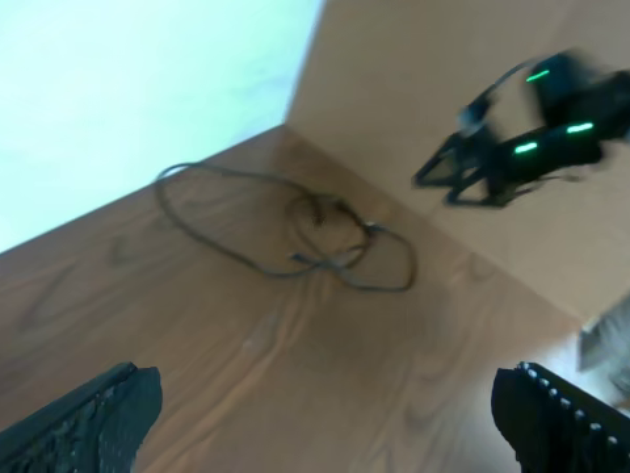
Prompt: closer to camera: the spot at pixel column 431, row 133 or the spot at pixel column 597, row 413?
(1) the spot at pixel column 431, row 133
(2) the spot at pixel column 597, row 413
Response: 2

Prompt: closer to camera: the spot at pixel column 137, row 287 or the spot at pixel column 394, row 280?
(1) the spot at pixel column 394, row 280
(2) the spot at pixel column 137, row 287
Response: 2

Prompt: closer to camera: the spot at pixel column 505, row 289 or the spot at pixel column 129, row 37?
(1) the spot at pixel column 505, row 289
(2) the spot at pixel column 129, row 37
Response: 2

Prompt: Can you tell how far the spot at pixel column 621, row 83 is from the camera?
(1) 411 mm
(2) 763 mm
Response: 1

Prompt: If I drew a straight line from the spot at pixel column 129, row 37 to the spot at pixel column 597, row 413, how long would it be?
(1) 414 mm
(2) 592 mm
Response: 2

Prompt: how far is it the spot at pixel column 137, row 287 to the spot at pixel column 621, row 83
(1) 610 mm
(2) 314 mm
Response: 1

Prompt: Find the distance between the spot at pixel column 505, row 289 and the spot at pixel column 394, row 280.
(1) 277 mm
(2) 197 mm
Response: 1

